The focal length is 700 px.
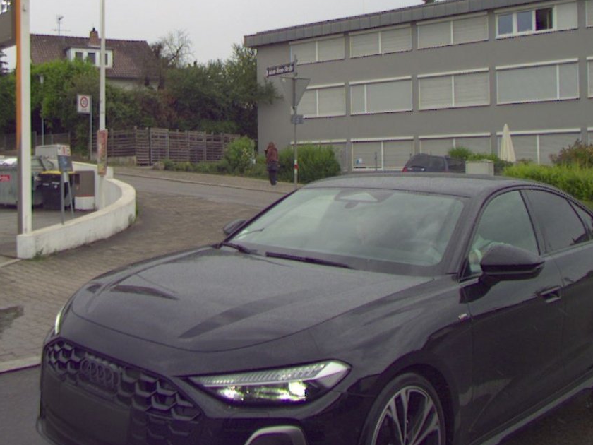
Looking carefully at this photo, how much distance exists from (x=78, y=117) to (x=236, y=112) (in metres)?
13.0

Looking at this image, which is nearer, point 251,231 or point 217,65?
point 251,231

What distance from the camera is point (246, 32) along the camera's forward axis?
44.3m

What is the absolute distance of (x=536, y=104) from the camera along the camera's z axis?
36.9 metres

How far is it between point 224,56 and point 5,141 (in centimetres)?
1533

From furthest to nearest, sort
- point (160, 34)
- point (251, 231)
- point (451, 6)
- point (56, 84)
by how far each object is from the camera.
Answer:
point (160, 34), point (451, 6), point (56, 84), point (251, 231)

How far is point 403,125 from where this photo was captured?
40224 mm

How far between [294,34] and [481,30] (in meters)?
10.6

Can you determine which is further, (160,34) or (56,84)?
(160,34)

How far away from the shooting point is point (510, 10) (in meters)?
37.2

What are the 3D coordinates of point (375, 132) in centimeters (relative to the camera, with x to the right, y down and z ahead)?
(430, -494, 4108)

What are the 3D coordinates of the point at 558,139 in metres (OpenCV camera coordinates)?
(12.26, -3.95, 36.59)

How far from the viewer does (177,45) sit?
45825 mm

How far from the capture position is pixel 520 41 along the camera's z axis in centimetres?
3692

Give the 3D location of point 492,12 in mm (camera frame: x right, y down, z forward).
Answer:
(9741, -10325, 37506)

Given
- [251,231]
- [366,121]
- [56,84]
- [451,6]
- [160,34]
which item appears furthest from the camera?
[160,34]

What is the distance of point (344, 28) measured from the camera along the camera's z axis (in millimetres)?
41502

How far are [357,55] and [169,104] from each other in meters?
11.3

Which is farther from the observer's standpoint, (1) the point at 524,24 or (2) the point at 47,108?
(1) the point at 524,24

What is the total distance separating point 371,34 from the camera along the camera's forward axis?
40.8m

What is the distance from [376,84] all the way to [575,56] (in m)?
9.93

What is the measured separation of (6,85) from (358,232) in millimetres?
37257

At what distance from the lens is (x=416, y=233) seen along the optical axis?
5127 millimetres
